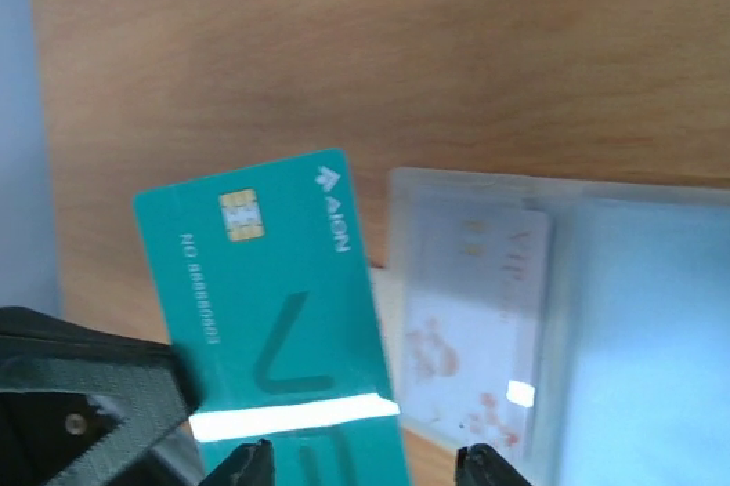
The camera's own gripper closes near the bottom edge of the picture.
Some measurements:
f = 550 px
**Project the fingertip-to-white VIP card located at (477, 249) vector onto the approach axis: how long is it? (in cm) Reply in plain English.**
I'd say 9.7 centimeters.

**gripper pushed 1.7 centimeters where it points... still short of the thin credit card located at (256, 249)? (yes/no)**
yes

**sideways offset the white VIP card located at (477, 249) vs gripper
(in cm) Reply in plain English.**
Close to 3.7 centimeters right.

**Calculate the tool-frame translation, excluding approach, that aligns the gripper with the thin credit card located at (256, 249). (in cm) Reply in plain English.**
Go 2.4 centimeters left and 2.5 centimeters up.

